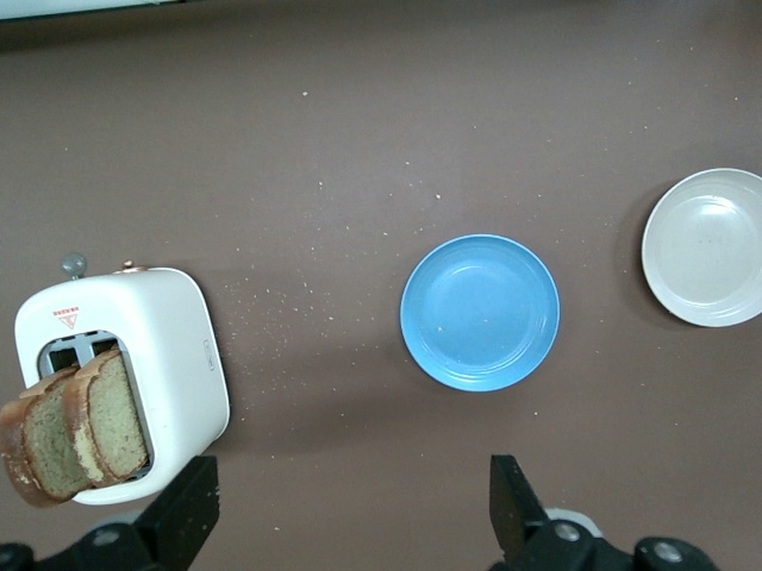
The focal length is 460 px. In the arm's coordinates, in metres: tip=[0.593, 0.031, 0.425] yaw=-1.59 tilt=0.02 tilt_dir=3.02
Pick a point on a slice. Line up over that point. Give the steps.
Slice: pixel (104, 428)
Spot straight below the gripper: (377, 303)
Error right in the picture: about -0.229 m
Error up in the picture: about -0.073 m
Picture right, in the arm's axes = (cos(yaw), sin(yaw)) = (cos(-1.59), sin(-1.59)) = (-0.019, -1.000)
Picture up, in the arm's axes = (-sin(yaw), cos(yaw)) = (1.000, -0.019)
Move = error right * picture right + error up * picture up = -0.229 * (-0.019, -1.000) + (-0.073) * (1.000, -0.019) = (-0.069, 0.230) m
Target = tip + move = (0.593, 0.031) + (-0.069, 0.230) = (0.524, 0.261) m
Length of the move = sqrt((-0.069)^2 + 0.230^2) = 0.240 m
Lined up already (within 0.02 m)? 0.240 >= 0.02, so no
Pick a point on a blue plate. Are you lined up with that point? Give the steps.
Blue plate: pixel (480, 312)
Spot straight below the gripper: (377, 303)
Error right in the picture: about 0.130 m
Error up in the picture: about -0.014 m
Picture right, in the arm's axes = (cos(yaw), sin(yaw)) = (cos(-1.59), sin(-1.59)) = (-0.019, -1.000)
Picture up, in the arm's axes = (-sin(yaw), cos(yaw)) = (1.000, -0.019)
Move = error right * picture right + error up * picture up = 0.130 * (-0.019, -1.000) + (-0.014) * (1.000, -0.019) = (-0.016, -0.130) m
Target = tip + move = (0.593, 0.031) + (-0.016, -0.130) = (0.577, -0.099) m
Length of the move = sqrt((-0.016)^2 + (-0.130)^2) = 0.131 m
Lined up (within 0.02 m)? 0.131 >= 0.02, so no
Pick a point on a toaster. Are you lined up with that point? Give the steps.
Toaster: pixel (149, 309)
Spot straight below the gripper: (377, 303)
Error right in the picture: about -0.220 m
Error up in the picture: about 0.018 m
Picture right, in the arm's axes = (cos(yaw), sin(yaw)) = (cos(-1.59), sin(-1.59)) = (-0.019, -1.000)
Picture up, in the arm's axes = (-sin(yaw), cos(yaw)) = (1.000, -0.019)
Move = error right * picture right + error up * picture up = -0.220 * (-0.019, -1.000) + 0.018 * (1.000, -0.019) = (0.022, 0.220) m
Target = tip + move = (0.593, 0.031) + (0.022, 0.220) = (0.615, 0.251) m
Length of the move = sqrt(0.022^2 + 0.220^2) = 0.221 m
Lined up (within 0.02 m)? 0.221 >= 0.02, so no
